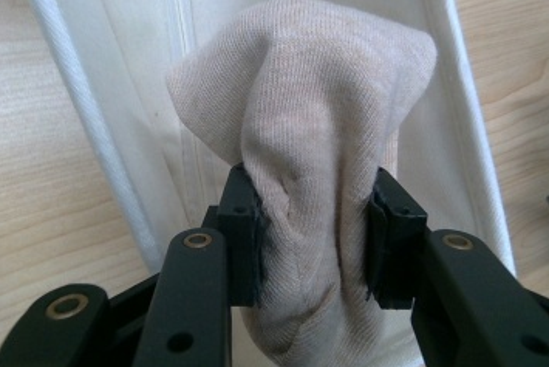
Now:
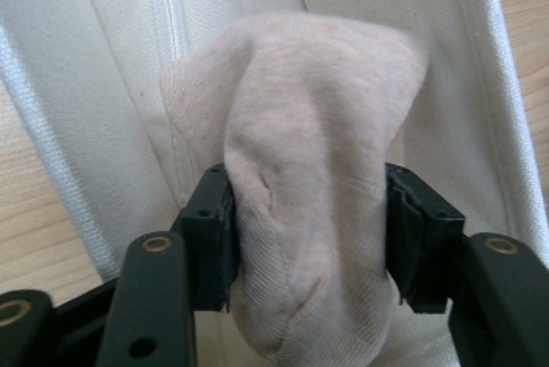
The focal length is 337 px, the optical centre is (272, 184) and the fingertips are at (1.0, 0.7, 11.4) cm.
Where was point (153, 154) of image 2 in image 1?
[167, 168]
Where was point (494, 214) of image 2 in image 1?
[465, 224]
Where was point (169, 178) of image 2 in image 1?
[180, 191]
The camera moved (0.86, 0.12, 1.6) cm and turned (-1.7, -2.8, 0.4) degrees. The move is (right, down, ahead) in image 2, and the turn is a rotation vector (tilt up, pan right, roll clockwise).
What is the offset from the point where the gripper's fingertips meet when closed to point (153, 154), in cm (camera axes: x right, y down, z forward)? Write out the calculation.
In image 1: (167, 168)
Lens distortion: small
Corrected for the turn = (167, 168) rotated by (1.7, 2.8, -0.4) degrees = (184, 159)
Disparity in x = 184 - 153 = 31 px
Pixels from centre = 184 - 272 = -88 px
Depth = (focal length * move right - pixels from centre * move ahead) / disparity = (337 * 0.86 - (-88) * 1.6) / 31 = (289.82 - (-140.8)) / 31 = 430.62 / 31 = 13.9 cm
Right of the camera = (x - centre x) * depth / focal length = (153 - 272) * 13.9 / 337 = -4.9 cm
Down from the camera = (y - centre y) * depth / focal length = (154 - 184) * 13.9 / 337 = -1.2 cm
From the fingertips = (right, down, depth) - fingertips = (-4.9, -1.2, 13.9) - (1.0, 0.7, 11.4) = (-5.9, -1.9, 2.5) cm
Would the fingertips close on that exact spot? no
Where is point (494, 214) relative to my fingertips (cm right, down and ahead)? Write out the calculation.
In image 1: (465, 224)
Lens distortion: small
Corrected for the turn = (465, 224) rotated by (1.7, 2.8, -0.4) degrees = (487, 213)
Disparity in x = 487 - 494 = -7 px, too small to triangulate
Depth ~ 9.8 cm
Right of the camera = (x - centre x) * depth / focal length = (494 - 272) * 9.8 / 337 = 6.5 cm
Down from the camera = (y - centre y) * depth / focal length = (214 - 184) * 9.8 / 337 = 0.9 cm
From the fingertips = (right, down, depth) - fingertips = (6.5, 0.9, 9.8) - (1.0, 0.7, 11.4) = (5.5, 0.2, -1.6) cm
Would the fingertips close on that exact spot? no
